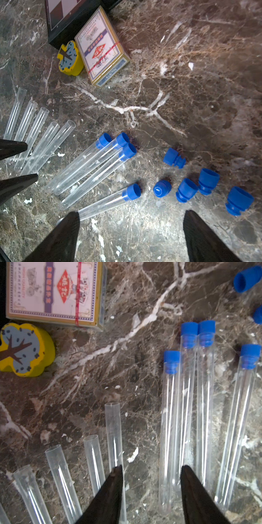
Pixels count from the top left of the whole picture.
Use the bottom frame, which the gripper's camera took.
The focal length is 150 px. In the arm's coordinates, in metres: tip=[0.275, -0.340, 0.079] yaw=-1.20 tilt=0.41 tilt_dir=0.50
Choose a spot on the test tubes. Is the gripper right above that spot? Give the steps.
Test tubes: pixel (206, 409)
Going straight down, the gripper lands at: (153, 435)
Gap right in the picture ~ 0.055 m
Gap up in the picture ~ 0.026 m
Picture right, in the arm's axes = (cos(yaw), sin(yaw)) = (cos(-1.20), sin(-1.20)) = (0.362, -0.932)
Picture up, in the arm's axes = (-sin(yaw), cos(yaw)) = (0.932, 0.362)
Move = gap right * picture right + gap up * picture up = 0.055 * (0.362, -0.932) + 0.026 * (0.932, 0.362) = (0.044, -0.042) m
New position = tip + move = (0.275, -0.340) + (0.044, -0.042) = (0.319, -0.382) m
Distance to move = sqrt(0.044**2 + (-0.042)**2) = 0.061 m
Lined up (within 0.02 m)? 0.061 >= 0.02, so no
